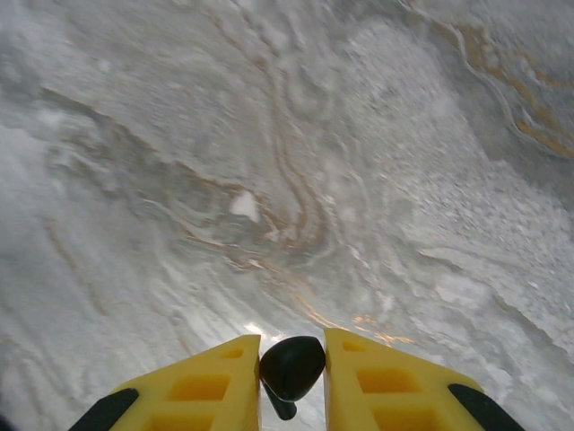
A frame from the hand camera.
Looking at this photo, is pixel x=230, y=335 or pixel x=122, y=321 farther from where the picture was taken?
Pixel x=122, y=321.
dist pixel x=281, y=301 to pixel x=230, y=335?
4.7 cm.
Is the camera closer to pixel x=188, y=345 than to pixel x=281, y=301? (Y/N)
N.
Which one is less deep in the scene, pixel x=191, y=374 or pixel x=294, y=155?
Pixel x=191, y=374.
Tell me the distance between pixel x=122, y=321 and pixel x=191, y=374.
24.6 cm.
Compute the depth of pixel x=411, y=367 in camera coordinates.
6.9 cm.
